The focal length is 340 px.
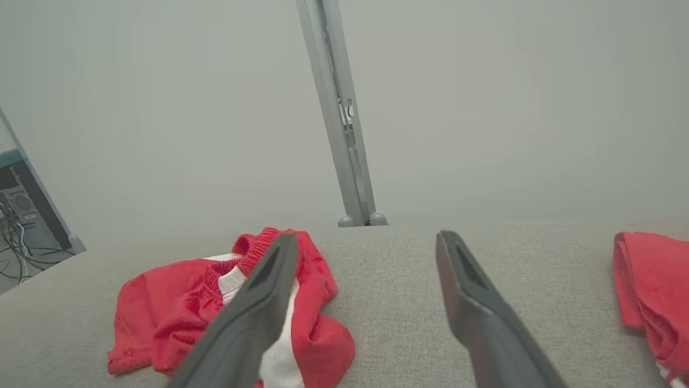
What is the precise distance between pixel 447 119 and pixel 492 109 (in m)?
0.081

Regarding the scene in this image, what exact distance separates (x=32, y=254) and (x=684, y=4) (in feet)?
7.102

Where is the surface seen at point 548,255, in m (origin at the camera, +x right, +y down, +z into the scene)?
(0.195, 0.059, 0.315)

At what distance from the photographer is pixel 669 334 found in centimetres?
17.6

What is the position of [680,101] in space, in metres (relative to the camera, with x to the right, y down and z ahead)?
(0.548, -0.152, 0.523)

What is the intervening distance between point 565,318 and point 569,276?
56 mm

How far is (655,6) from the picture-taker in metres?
0.490

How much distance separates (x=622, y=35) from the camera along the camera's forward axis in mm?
517

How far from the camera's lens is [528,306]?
25.6 cm

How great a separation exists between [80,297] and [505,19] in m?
0.737

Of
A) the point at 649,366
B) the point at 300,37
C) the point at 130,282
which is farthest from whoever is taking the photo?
the point at 300,37

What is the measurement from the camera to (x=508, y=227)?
38.9cm

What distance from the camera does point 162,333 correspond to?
9.86 inches

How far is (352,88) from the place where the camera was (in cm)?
69.2

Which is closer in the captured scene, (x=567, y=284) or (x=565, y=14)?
(x=567, y=284)

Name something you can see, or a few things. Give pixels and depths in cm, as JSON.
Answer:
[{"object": "garment", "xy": [175, 310], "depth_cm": 25.5}]

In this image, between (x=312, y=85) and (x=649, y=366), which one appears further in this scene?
(x=312, y=85)

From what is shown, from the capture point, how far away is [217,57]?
0.739m
